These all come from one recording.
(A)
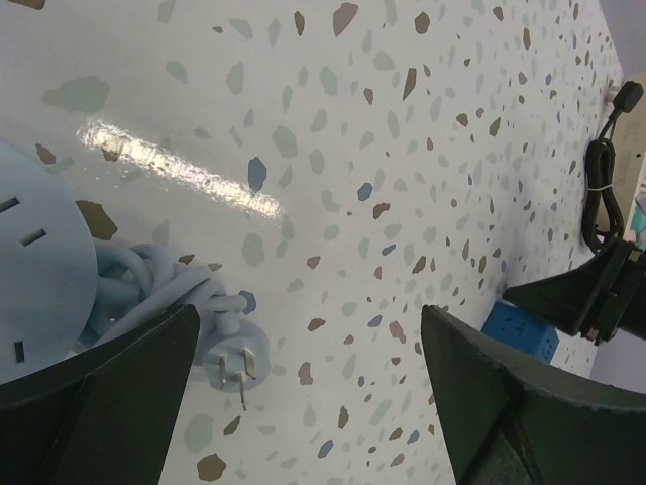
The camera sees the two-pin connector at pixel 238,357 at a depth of 20 cm.
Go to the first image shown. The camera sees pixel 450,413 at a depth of 11 cm.
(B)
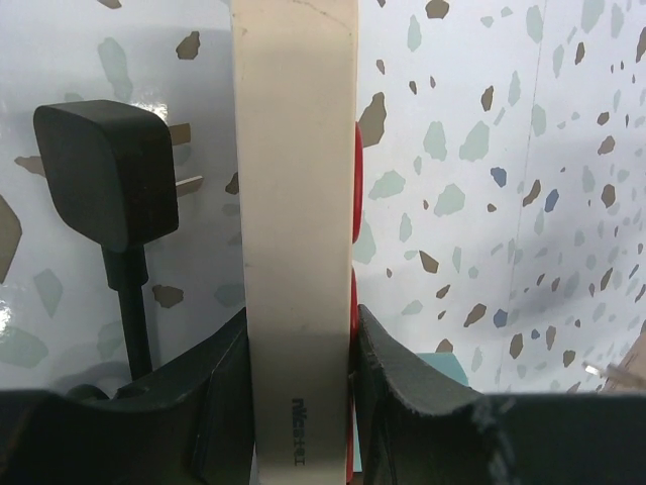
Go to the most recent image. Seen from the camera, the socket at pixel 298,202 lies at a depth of 9 cm.
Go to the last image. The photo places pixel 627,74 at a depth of 26 cm.
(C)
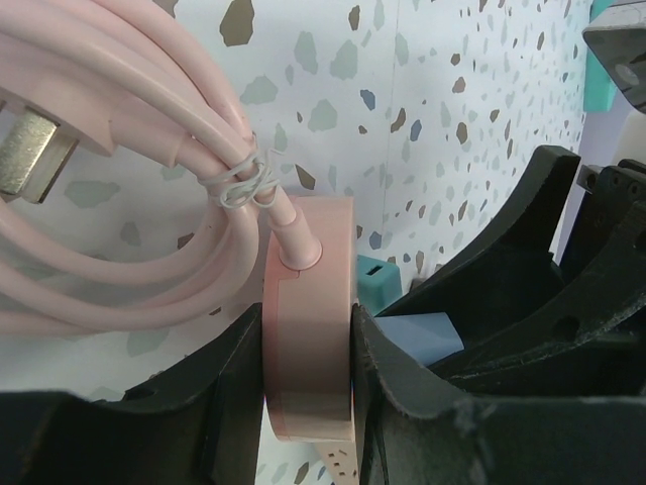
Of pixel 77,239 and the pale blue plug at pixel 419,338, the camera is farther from the pale blue plug at pixel 419,338.
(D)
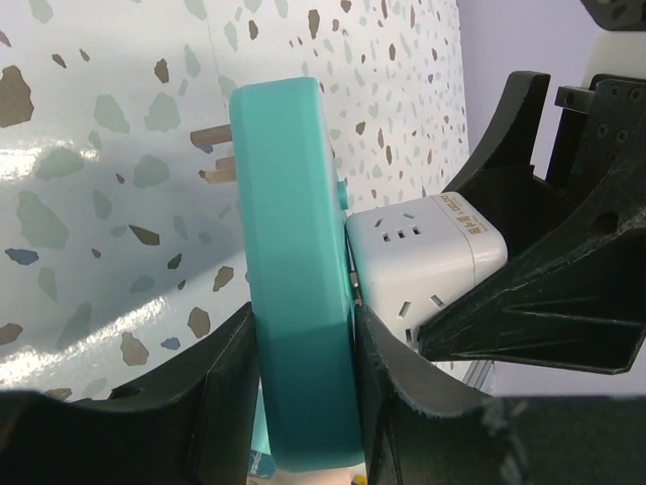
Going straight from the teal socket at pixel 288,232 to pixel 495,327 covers 9 cm.
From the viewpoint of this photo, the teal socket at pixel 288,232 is 12 cm away.
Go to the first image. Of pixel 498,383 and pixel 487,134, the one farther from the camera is pixel 487,134.
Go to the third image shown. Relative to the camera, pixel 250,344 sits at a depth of 11 cm.
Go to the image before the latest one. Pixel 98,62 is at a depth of 7 cm.
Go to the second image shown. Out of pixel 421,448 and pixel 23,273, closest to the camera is pixel 421,448.
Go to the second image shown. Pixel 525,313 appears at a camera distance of 26 cm.
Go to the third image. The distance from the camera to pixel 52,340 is 14 cm.
